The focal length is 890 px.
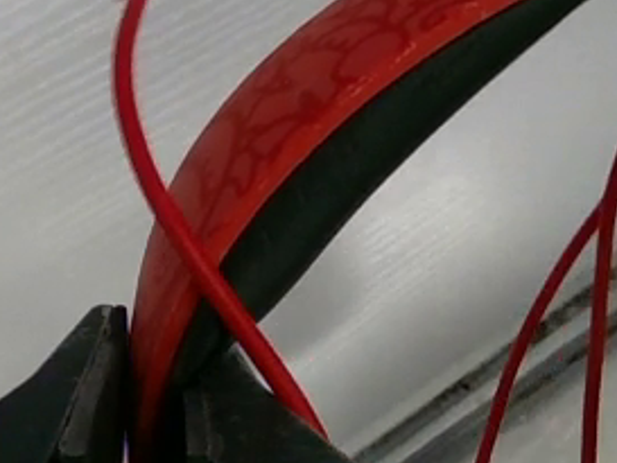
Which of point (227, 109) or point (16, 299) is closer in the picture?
point (227, 109)

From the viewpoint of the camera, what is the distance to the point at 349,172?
105 mm

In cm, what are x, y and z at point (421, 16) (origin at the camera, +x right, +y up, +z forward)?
(1.3, 2.5, 10.3)

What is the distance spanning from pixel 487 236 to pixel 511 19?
244 millimetres

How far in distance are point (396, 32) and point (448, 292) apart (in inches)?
9.59

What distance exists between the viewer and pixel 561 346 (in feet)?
1.167

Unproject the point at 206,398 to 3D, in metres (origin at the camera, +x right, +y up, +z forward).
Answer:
(-0.012, -0.019, 0.100)

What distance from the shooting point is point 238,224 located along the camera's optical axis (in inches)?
4.06

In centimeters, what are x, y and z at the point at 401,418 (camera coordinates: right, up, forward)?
(3.3, -7.0, 33.6)

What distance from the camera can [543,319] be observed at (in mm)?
352

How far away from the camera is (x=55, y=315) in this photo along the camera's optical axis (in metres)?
0.288

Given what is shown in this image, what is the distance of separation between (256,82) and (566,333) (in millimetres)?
268

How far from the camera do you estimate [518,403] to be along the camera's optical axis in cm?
35.1

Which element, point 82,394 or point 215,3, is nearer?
point 82,394

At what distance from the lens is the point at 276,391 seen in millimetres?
104

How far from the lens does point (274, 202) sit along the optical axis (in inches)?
4.06

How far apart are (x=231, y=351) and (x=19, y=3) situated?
0.657 ft

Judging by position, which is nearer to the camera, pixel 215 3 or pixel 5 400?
pixel 5 400

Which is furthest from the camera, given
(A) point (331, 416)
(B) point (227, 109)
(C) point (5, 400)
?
(A) point (331, 416)

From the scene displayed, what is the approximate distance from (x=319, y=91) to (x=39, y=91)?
199 millimetres

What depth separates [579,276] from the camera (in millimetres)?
357

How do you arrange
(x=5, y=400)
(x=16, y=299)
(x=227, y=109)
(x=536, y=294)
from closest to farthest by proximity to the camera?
1. (x=5, y=400)
2. (x=227, y=109)
3. (x=16, y=299)
4. (x=536, y=294)

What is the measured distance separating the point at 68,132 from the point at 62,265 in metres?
0.044
